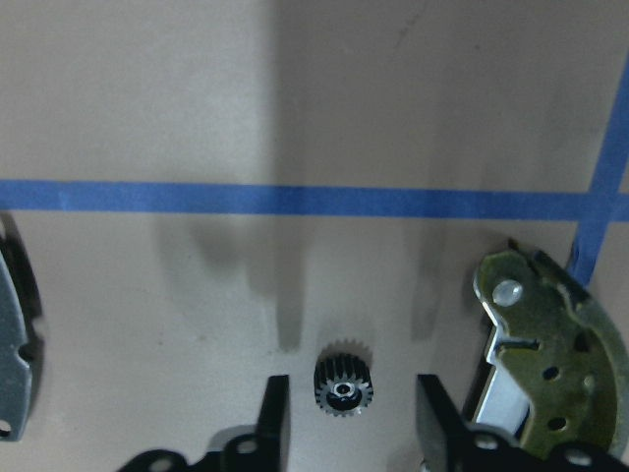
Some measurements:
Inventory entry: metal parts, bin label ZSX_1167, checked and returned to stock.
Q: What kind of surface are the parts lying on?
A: They are lying on a flat, pale surface marked with blue tape.
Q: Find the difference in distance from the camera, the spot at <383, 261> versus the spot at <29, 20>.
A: 3.6 cm.
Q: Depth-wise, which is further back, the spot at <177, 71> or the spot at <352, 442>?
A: The spot at <352, 442>.
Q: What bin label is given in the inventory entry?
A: The bin label is ZSX_1167.
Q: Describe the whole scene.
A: A small black gear sits between the two dark fingers of a gripper. An olive-coloured metal part with holes is on the right, and a grey metal part is partly in view on the left. Strips of blue tape cross the pale surface beneath them.
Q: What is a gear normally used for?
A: Transmitting rotation between machine parts
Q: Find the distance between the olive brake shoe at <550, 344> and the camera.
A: 15.2 cm.
